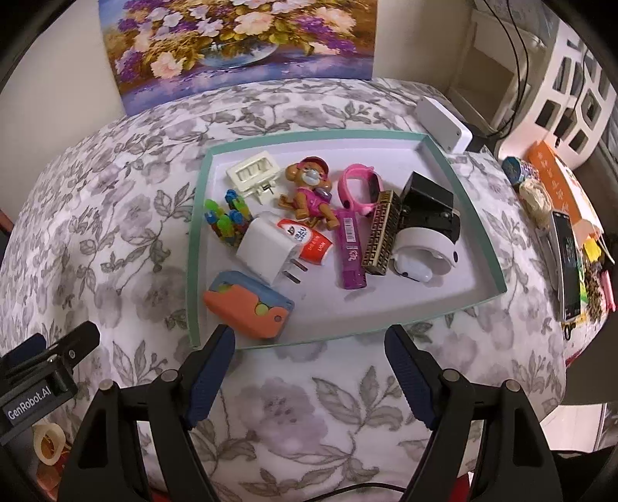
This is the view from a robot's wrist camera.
<question>Range to the spot at (205,341)?</question>
<answer>18.4 centimetres</answer>
<question>Find the distance between the spot at (500,223) and the camera.</question>
<answer>24.0 centimetres</answer>
<question>What depth does the camera see the spot at (251,108) at?</question>
<answer>31.9 centimetres</answer>
<question>I'd like to know which is nearer the camera: the spot at (223,191) or the spot at (230,241).</question>
<answer>the spot at (230,241)</answer>
<question>Guess how far the spot at (277,454) is from the lens.</question>
<answer>14.9 centimetres</answer>
<question>how about the spot at (503,191), is it farther than 50 centimetres from the camera
Answer yes or no.</question>
<answer>no</answer>
